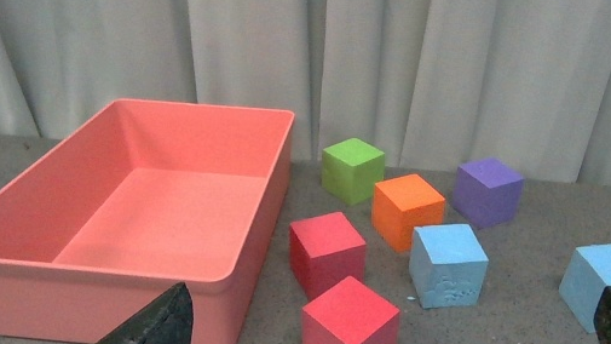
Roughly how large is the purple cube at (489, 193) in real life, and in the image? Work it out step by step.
Real size ≈ 8.1 cm
Endpoints: (455, 186), (519, 199)
Size in the image = sqrt((519 - 455)^2 + (199 - 186)^2) = 65 px
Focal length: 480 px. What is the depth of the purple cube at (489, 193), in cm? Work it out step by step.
Distance from the camera = focal length * real size / size in the image = 480 * 8.1 / 65 = 59.8 cm
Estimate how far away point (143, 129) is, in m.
0.65
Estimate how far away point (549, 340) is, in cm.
46.1
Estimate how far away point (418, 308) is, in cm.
48.9
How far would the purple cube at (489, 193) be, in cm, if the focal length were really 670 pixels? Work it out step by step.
Distance from the camera = focal length * real size / size in the image = 670 * 8.1 / 65 = 83.5 cm
